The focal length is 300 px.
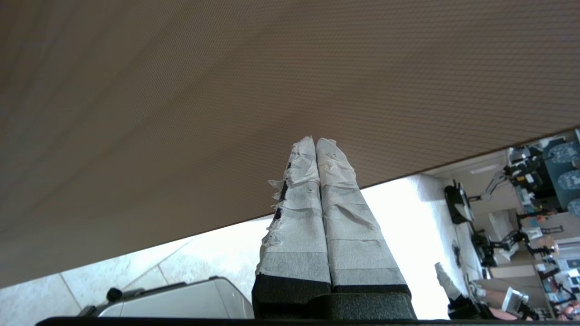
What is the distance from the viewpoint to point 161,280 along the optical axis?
0.782 meters

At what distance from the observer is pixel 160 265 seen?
79.0 centimetres

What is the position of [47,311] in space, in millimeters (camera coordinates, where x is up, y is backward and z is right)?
(-294, -583, -486)

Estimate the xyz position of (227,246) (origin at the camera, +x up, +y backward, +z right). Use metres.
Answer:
(-0.271, -0.989, -0.209)

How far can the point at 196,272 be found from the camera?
34.09 inches

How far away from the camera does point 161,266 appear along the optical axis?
79.2 cm

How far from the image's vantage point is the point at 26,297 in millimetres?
567

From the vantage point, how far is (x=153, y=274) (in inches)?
30.25

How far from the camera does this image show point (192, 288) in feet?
1.861

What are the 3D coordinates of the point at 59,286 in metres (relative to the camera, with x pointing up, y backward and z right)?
(-0.256, -0.611, -0.484)

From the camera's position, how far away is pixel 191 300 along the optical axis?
0.555m

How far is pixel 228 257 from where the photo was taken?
97.3 centimetres
